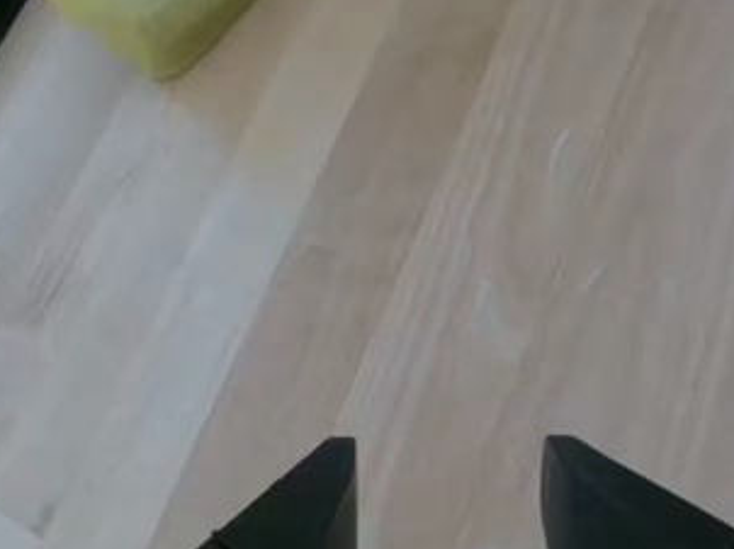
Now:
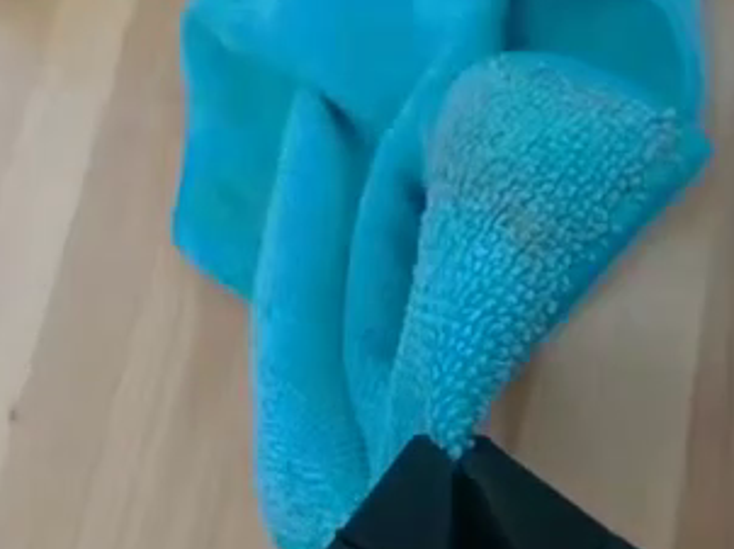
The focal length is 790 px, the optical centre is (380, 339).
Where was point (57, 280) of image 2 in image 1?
[200, 430]
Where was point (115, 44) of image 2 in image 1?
[318, 151]
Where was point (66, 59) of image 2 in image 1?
[258, 160]
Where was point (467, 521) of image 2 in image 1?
on the gripper
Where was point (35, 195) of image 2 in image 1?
[193, 316]
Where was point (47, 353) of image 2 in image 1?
[171, 523]
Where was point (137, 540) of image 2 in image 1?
out of view
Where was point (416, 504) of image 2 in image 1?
on the gripper
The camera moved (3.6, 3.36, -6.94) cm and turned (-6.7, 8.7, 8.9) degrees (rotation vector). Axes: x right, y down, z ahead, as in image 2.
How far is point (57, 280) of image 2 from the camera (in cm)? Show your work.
Match in image 1: (200, 430)
Lens distortion: small
Without the rotation = (200, 430) rotated by (6.7, -8.7, -8.9) degrees = (81, 377)
Disparity in y = 377 − 280 = 97 px
Pixels from centre = 377 − 339 = 38 px
Depth = (focal length × move down − pixels from centre × move ahead) / disparity = (790 × 3.36 − 38 × (-6.94)) / 97 = (2654.4 − (-263.72)) / 97 = 2918.12 / 97 = 30.1 cm
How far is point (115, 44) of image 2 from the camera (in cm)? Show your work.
Match in image 1: (318, 151)
Lens distortion: small
Without the rotation = (318, 151) rotated by (6.7, -8.7, -8.9) degrees = (153, 66)
Disparity in x = 153 − 115 = 38 px
Pixels from centre = 153 − 380 = -227 px
Depth = (focal length × move right − pixels from centre × move ahead) / disparity = (790 × 3.6 − (-227) × (-6.94)) / 38 = (2844 − 1575.38) / 38 = 1268.62 / 38 = 33.4 cm
